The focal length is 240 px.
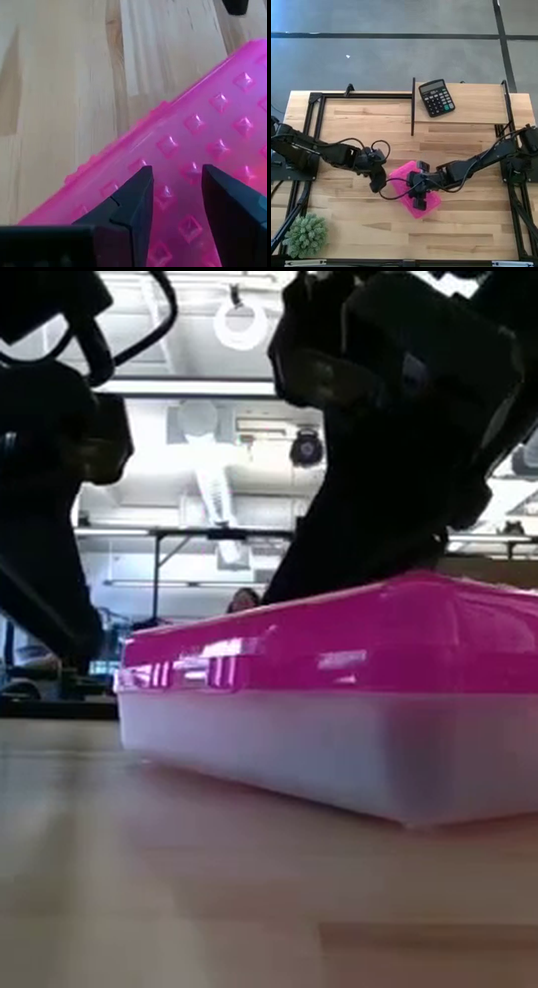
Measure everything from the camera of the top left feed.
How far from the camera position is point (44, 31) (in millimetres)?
228

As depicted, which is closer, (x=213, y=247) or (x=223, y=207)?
(x=223, y=207)

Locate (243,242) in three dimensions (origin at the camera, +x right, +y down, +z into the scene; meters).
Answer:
(0.031, 0.030, 0.063)

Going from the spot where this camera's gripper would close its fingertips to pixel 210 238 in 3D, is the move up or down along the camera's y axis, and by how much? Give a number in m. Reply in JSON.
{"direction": "down", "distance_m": 0.026}

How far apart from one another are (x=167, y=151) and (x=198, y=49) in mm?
115

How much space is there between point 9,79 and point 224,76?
18.2 centimetres

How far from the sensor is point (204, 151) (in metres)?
0.112

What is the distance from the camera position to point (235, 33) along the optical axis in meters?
0.190

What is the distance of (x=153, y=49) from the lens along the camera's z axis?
0.654 feet

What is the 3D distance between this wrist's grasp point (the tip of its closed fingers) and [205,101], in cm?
4.1

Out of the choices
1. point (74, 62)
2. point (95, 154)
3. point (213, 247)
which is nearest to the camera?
point (213, 247)

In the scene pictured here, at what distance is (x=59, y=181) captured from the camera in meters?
0.178

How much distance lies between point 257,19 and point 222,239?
18.8 centimetres

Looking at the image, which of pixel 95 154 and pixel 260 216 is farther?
pixel 95 154

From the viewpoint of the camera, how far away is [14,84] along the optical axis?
0.215 m

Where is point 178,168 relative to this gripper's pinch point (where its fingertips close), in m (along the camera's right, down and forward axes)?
(0.000, -0.003, 0.003)

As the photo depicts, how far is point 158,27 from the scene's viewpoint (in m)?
0.206

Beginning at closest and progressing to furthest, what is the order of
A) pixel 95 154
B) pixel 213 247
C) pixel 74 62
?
pixel 213 247 < pixel 95 154 < pixel 74 62

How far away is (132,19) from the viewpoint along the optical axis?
0.703 ft

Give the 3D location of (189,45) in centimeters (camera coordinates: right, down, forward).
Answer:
(4.7, -7.3, 19.4)

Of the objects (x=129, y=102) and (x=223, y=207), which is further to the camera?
(x=129, y=102)

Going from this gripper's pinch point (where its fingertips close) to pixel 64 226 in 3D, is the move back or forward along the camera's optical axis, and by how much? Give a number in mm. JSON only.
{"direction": "back", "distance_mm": 71}

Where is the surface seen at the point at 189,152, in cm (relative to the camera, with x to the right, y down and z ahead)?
(2.7, 0.9, 11.3)

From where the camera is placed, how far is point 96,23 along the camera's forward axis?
0.220m

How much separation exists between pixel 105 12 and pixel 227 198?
207 millimetres

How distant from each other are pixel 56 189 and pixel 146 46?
0.133 meters

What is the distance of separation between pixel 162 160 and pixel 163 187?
0.041ft
